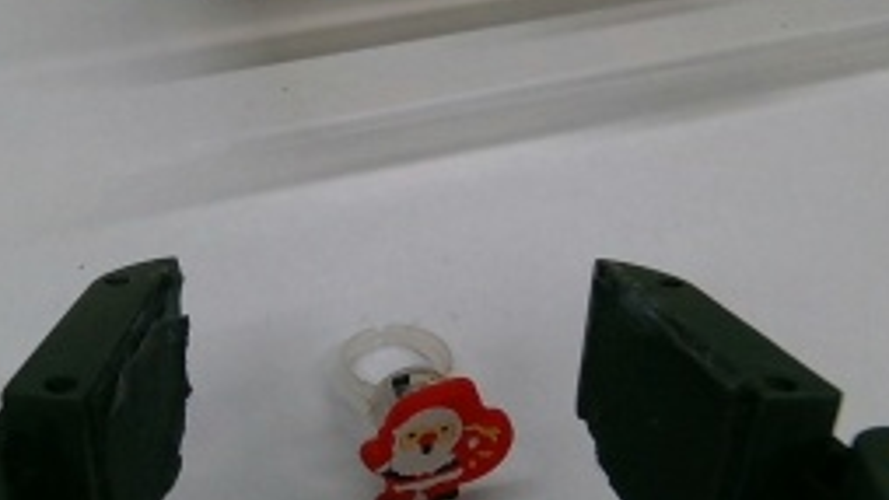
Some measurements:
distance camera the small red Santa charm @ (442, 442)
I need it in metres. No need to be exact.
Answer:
It's about 0.12m away.
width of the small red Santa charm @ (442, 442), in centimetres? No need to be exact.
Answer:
I'd say 2cm.
